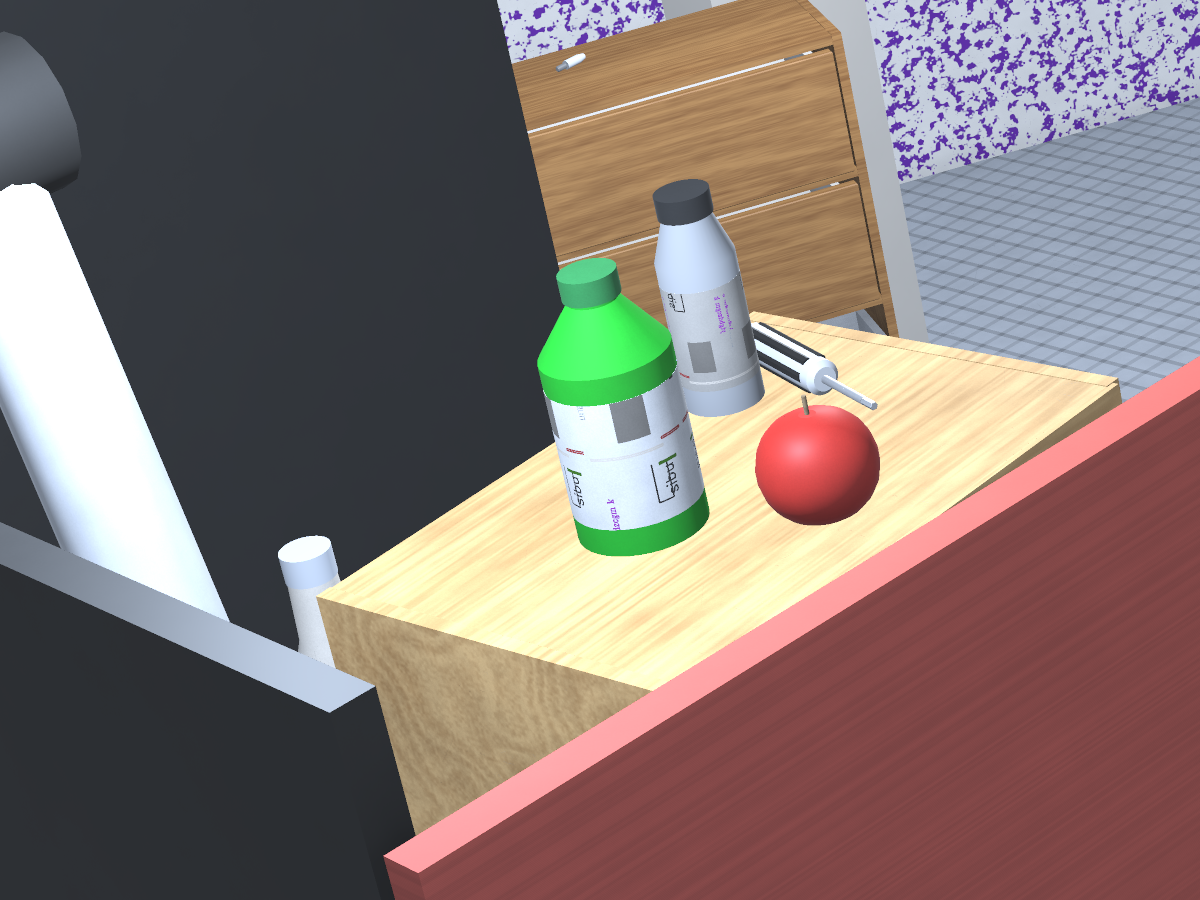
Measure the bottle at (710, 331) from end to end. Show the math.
True span ~ 12.7 cm
Endpoints: (678, 181), (728, 414)
Span in the image = sqrt((728 - 678)**2 + (414 - 181)**2) = 238 px
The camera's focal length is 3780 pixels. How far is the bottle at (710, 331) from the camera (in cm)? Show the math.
Distance from the camera = focal length * true span / span in the image = 3780 * 12.7 / 238 = 201.7 cm
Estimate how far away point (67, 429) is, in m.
1.825
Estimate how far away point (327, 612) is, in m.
1.904
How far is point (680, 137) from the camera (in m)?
3.429
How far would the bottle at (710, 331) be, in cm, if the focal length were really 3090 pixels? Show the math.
Distance from the camera = focal length * true span / span in the image = 3090 * 12.7 / 238 = 164.9 cm
